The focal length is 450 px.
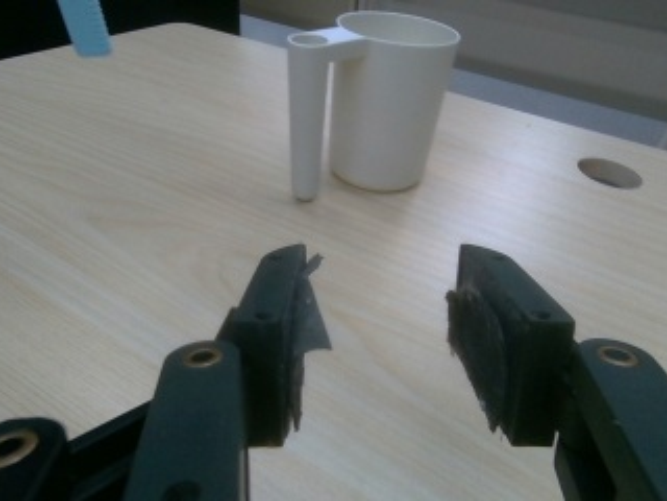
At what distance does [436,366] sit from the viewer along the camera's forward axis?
0.20 meters

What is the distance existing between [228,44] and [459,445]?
511 millimetres

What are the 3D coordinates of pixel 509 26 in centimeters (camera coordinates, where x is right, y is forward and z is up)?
(56.3, 142.9, 71.7)

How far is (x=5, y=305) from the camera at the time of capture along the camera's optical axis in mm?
211

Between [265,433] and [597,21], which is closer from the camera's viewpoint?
[265,433]

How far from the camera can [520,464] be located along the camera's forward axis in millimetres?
168

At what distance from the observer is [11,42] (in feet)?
2.71

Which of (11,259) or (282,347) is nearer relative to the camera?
(282,347)

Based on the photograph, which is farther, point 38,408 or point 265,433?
point 38,408

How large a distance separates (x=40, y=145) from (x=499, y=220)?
12.77 inches

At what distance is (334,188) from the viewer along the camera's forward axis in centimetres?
30.8

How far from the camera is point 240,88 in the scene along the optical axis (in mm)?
434

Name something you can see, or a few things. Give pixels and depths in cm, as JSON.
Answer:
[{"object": "cup", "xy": [390, 99], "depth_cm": 26.1}, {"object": "tube-shaped side holder", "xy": [307, 115], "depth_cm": 25.1}]

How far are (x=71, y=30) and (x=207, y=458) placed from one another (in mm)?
167

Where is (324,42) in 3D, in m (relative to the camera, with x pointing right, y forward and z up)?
(-0.005, 0.237, 0.109)

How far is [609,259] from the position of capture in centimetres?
26.8

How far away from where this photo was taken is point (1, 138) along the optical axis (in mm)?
329

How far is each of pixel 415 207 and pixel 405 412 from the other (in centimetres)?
15.1
